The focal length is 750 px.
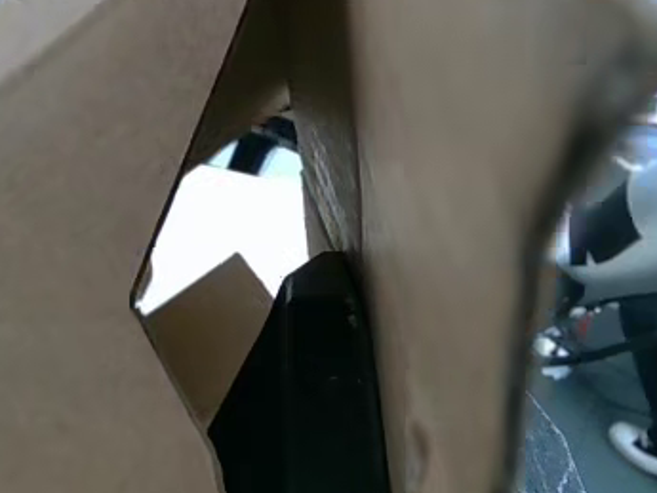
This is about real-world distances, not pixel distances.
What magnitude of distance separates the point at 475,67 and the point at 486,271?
0.015 metres

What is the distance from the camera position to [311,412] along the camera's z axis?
2.56 inches

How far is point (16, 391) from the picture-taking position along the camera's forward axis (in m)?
0.055

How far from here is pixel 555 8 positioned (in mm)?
47

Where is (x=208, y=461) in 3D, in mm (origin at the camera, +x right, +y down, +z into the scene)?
(-9, 16, 57)

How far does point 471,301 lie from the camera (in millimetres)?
60

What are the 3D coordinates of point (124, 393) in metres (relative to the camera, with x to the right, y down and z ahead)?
(-0.015, 0.011, 0.056)

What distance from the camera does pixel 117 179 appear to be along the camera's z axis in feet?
0.181

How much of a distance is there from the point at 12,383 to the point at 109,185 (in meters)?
0.017

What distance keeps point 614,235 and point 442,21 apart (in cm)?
32.5

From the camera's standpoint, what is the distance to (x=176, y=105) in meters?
0.056

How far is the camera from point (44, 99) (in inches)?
2.07

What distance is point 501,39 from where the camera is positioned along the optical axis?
52 mm

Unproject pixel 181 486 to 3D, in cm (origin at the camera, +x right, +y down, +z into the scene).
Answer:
(-1.1, 1.8, 5.6)

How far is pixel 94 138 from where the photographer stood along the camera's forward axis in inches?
2.14
